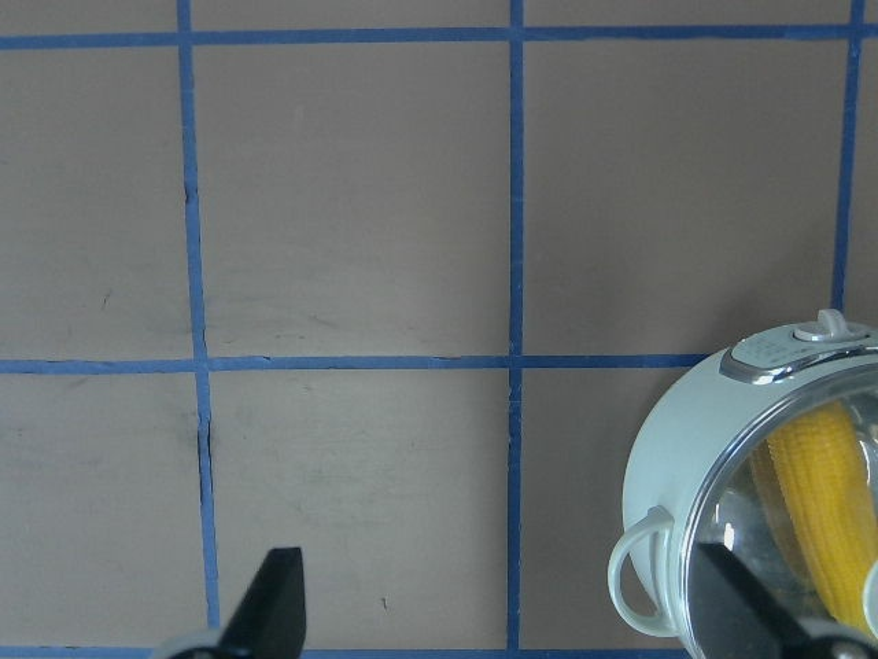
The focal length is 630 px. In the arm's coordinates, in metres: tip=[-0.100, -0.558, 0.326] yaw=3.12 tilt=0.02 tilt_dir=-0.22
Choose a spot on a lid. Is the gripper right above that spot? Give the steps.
Lid: pixel (788, 497)
Going straight down, the gripper lands at: (468, 363)
Offset right in the picture ≈ 0.210 m
Offset up in the picture ≈ -0.079 m
Picture right, in the arm's axes = (cos(yaw), sin(yaw)) = (cos(3.12), sin(3.12)) = (-1.000, 0.022)
Picture up, in the arm's axes = (-sin(yaw), cos(yaw)) = (-0.022, -1.000)
Move = offset right × picture right + offset up × picture up = 0.210 × (-1.000, 0.022) + (-0.079) × (-0.022, -1.000) = (-0.208, 0.084) m
Target = tip + move = (-0.100, -0.558) + (-0.208, 0.084) = (-0.308, -0.474) m
Length of the move = √((-0.208)² + 0.084²) = 0.224 m
Lined up (within 0.02 m)? 0.224 ≥ 0.02, so no
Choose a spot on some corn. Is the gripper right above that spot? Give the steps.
Corn: pixel (815, 452)
Going straight down, the gripper lands at: (468, 363)
Offset right in the picture ≈ 0.213 m
Offset up in the picture ≈ -0.042 m
Picture right, in the arm's axes = (cos(yaw), sin(yaw)) = (cos(3.12), sin(3.12)) = (-1.000, 0.022)
Picture up, in the arm's axes = (-sin(yaw), cos(yaw)) = (-0.022, -1.000)
Move = offset right × picture right + offset up × picture up = 0.213 × (-1.000, 0.022) + (-0.042) × (-0.022, -1.000) = (-0.212, 0.047) m
Target = tip + move = (-0.100, -0.558) + (-0.212, 0.047) = (-0.312, -0.511) m
Length of the move = √((-0.212)² + 0.047²) = 0.217 m
Lined up (within 0.02 m)? 0.217 ≥ 0.02, so no
